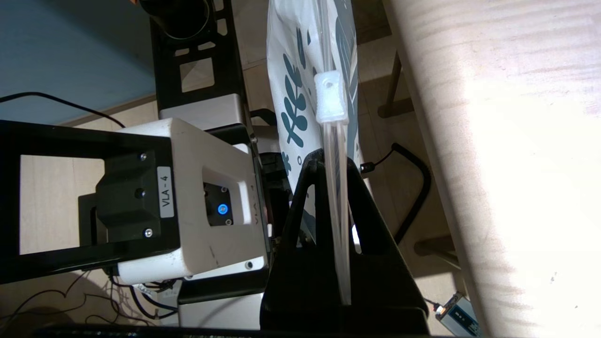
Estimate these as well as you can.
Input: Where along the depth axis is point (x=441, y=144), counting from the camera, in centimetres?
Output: 27.8 centimetres
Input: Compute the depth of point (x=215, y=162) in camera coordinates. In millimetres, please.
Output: 347 millimetres
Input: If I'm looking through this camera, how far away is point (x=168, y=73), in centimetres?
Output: 54.8 centimetres
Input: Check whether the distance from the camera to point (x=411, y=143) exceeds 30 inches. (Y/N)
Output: Y
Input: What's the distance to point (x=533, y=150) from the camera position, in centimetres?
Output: 24.1 centimetres
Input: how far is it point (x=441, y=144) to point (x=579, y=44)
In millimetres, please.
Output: 130 millimetres
